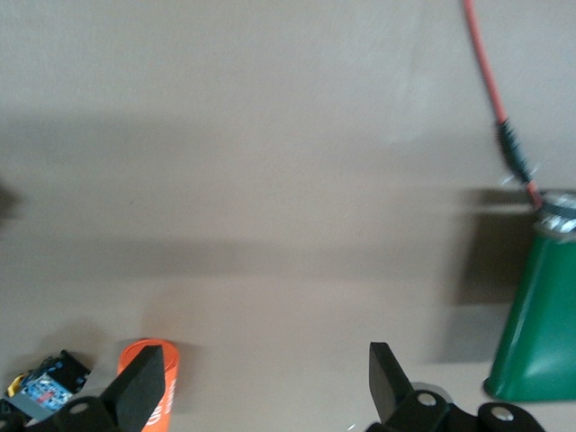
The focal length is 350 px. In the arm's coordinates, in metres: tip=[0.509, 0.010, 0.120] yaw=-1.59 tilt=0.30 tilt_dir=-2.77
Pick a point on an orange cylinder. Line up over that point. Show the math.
Orange cylinder: pixel (163, 418)
Spot straight below the gripper: (259, 239)
Gap right in the image ≈ -0.088 m
Gap up in the image ≈ -0.143 m
Image right, in the arm's axes = (cos(yaw), sin(yaw)) = (cos(-1.59), sin(-1.59)) = (-0.019, -1.000)
Image up, in the arm's axes = (-sin(yaw), cos(yaw)) = (1.000, -0.019)
Move = gap right * image right + gap up * image up = -0.088 * (-0.019, -1.000) + (-0.143) * (1.000, -0.019) = (-0.141, 0.091) m
New position = tip + move = (0.509, 0.010) + (-0.141, 0.091) = (0.368, 0.101) m
Distance to move = sqrt((-0.141)^2 + 0.091^2) = 0.168 m
Lined up before the move (within 0.02 m)? 0.168 >= 0.02, so no
